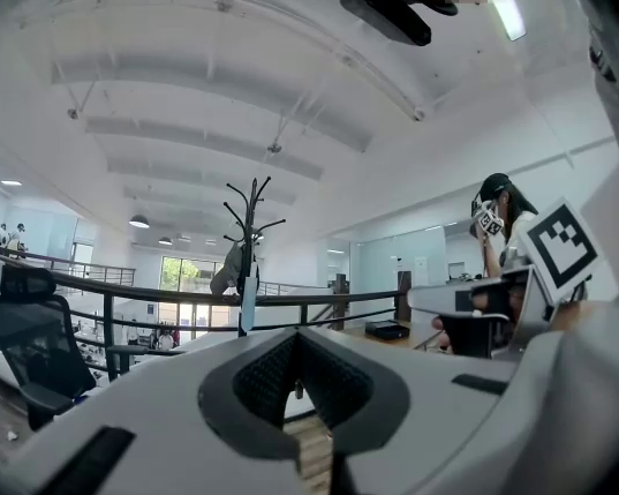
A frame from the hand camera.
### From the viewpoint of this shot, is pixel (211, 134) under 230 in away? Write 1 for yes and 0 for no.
1

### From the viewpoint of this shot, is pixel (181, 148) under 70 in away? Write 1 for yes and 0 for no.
0

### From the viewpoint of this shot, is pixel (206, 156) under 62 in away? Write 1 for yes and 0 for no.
0

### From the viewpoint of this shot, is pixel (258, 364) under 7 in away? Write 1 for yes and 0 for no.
1

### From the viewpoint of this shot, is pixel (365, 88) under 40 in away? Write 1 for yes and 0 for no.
0

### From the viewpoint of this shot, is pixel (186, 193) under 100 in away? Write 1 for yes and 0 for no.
0

